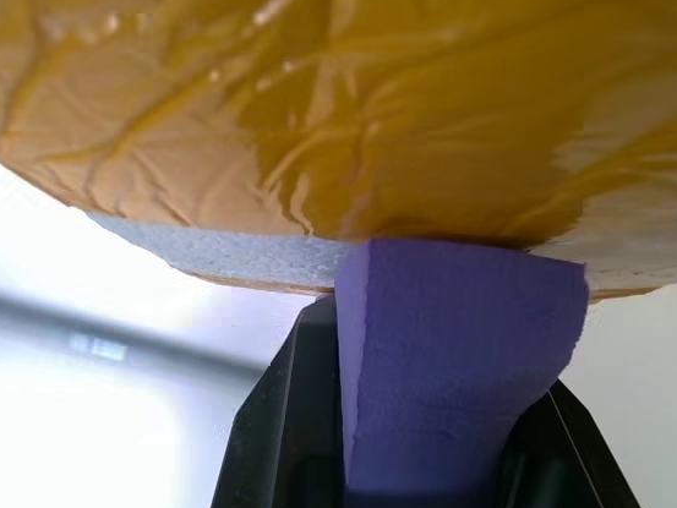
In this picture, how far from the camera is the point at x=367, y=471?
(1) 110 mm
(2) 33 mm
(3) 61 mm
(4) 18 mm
(3) 61 mm

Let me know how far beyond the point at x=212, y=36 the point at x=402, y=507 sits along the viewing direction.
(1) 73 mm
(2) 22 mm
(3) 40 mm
(2) 22 mm

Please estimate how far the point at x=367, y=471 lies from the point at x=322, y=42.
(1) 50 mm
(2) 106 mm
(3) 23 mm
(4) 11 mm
(1) 50 mm

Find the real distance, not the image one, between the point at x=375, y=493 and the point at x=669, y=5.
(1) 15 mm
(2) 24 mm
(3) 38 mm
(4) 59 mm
(4) 59 mm

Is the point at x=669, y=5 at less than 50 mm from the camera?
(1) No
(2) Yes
(2) Yes

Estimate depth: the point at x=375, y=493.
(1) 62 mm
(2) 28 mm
(1) 62 mm

